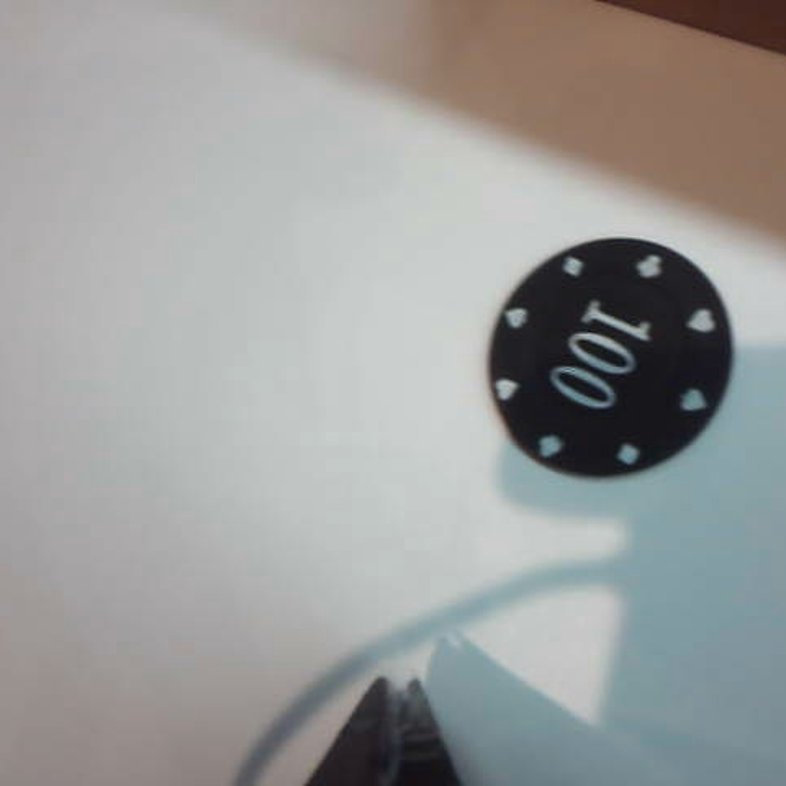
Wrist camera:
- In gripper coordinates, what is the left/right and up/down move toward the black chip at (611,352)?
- right 3.1 centimetres; up 2.5 centimetres
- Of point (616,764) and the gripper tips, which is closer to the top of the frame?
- the gripper tips
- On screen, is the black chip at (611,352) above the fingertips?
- yes
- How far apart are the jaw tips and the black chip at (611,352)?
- 5.8 centimetres
